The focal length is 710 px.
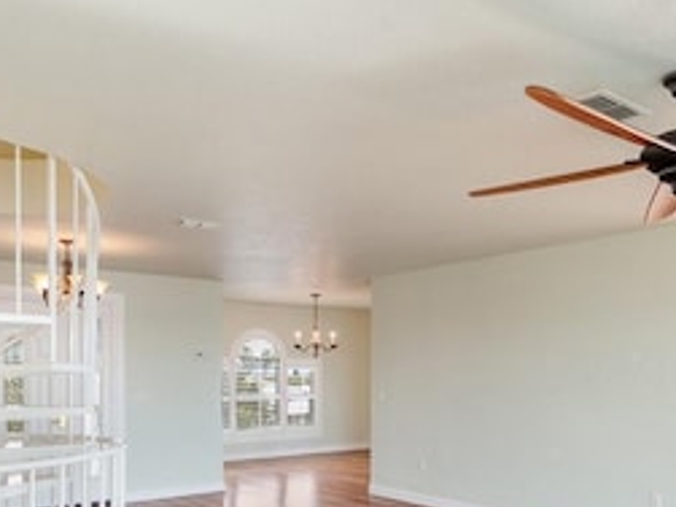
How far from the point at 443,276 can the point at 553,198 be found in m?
2.95

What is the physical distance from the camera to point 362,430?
12.6 m

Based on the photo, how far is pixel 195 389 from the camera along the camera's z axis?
27.2 feet

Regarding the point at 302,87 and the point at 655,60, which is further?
the point at 302,87

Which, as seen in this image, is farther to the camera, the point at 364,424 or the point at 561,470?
the point at 364,424

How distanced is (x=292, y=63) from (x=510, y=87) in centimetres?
81

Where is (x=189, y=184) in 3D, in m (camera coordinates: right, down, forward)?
(-0.82, -0.36, 4.43)

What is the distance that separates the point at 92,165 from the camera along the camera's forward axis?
165 inches

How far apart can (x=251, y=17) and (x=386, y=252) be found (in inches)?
167

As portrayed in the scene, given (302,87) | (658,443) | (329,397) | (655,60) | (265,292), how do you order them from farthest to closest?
(329,397) > (265,292) > (658,443) > (302,87) > (655,60)

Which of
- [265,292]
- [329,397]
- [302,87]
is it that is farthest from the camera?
[329,397]

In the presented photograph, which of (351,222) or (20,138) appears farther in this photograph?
(351,222)

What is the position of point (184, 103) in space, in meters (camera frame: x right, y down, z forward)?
(-0.59, -0.58, 3.18)

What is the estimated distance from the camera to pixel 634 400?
5.28 meters

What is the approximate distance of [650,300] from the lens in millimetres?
5286

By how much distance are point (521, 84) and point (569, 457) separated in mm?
3998

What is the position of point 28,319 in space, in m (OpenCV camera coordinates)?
(-1.52, 0.37, 3.84)

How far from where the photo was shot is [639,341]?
5307mm

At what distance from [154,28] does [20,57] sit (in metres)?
0.60

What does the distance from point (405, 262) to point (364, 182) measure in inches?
119

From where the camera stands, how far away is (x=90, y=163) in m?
4.13

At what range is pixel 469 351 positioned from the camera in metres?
6.88

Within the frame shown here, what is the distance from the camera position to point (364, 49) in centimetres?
256
